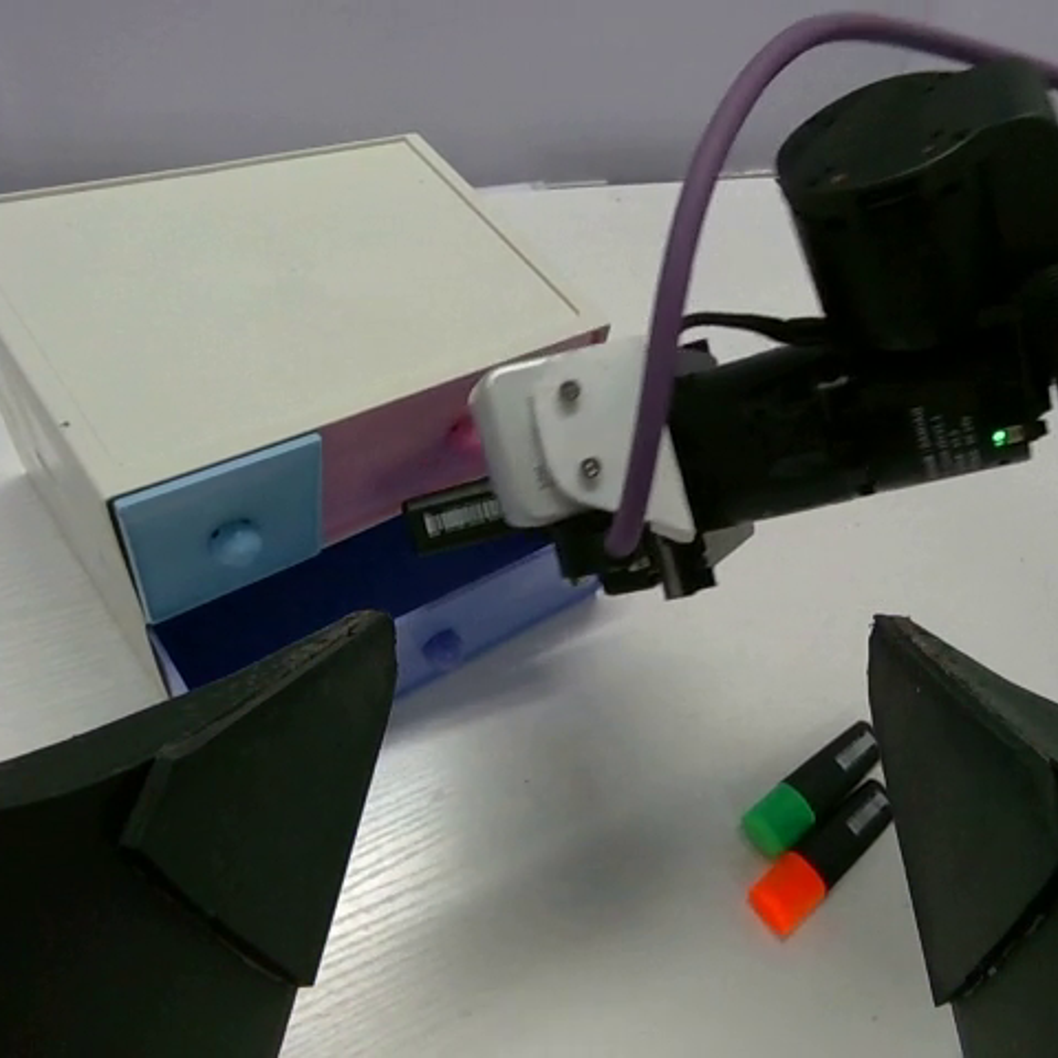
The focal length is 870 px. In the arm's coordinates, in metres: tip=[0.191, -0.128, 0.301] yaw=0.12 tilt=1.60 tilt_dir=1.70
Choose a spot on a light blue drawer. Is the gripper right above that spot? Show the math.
Light blue drawer: at (212, 530)
Going straight down, the gripper lands at: (437, 1014)
Offset right in the image ≈ -0.122 m
Offset up in the image ≈ 0.133 m
Image right, in the arm's axes = (cos(yaw), sin(yaw)) = (cos(0.12), sin(0.12)) = (0.993, 0.120)
Image up, in the arm's axes = (-sin(yaw), cos(yaw)) = (-0.120, 0.993)
Move = offset right × image right + offset up × image up = -0.122 × (0.993, 0.120) + 0.133 × (-0.120, 0.993) = (-0.137, 0.117) m
Target = tip + move = (0.191, -0.128) + (-0.137, 0.117) = (0.054, -0.011) m
Distance to move = √((-0.137)² + 0.117²) = 0.180 m
Lined up (within 0.02 m)? 0.180 ≥ 0.02, so no
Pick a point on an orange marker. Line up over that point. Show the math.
Orange marker: at (803, 871)
Going straight down, the gripper lands at: (437, 1014)
Offset right in the image ≈ 0.166 m
Offset up in the image ≈ 0.073 m
Image right, in the arm's axes = (cos(yaw), sin(yaw)) = (cos(0.12), sin(0.12)) = (0.993, 0.120)
Image up, in the arm's axes = (-sin(yaw), cos(yaw)) = (-0.120, 0.993)
Move = offset right × image right + offset up × image up = 0.166 × (0.993, 0.120) + 0.073 × (-0.120, 0.993) = (0.156, 0.092) m
Target = tip + move = (0.191, -0.128) + (0.156, 0.092) = (0.347, -0.036) m
Distance to move = √(0.156² + 0.092²) = 0.181 m
Lined up to begin with (within 0.02 m)? 0.181 ≥ 0.02, so no
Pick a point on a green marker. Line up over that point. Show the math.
Green marker: at (814, 792)
Going straight down, the gripper lands at: (437, 1014)
Offset right in the image ≈ 0.177 m
Offset up in the image ≈ 0.116 m
Image right, in the arm's axes = (cos(yaw), sin(yaw)) = (cos(0.12), sin(0.12)) = (0.993, 0.120)
Image up, in the arm's axes = (-sin(yaw), cos(yaw)) = (-0.120, 0.993)
Move = offset right × image right + offset up × image up = 0.177 × (0.993, 0.120) + 0.116 × (-0.120, 0.993) = (0.162, 0.136) m
Target = tip + move = (0.191, -0.128) + (0.162, 0.136) = (0.353, 0.008) m
Distance to move = √(0.162² + 0.136²) = 0.212 m
Lined up to begin with (within 0.02 m)? 0.212 ≥ 0.02, so no
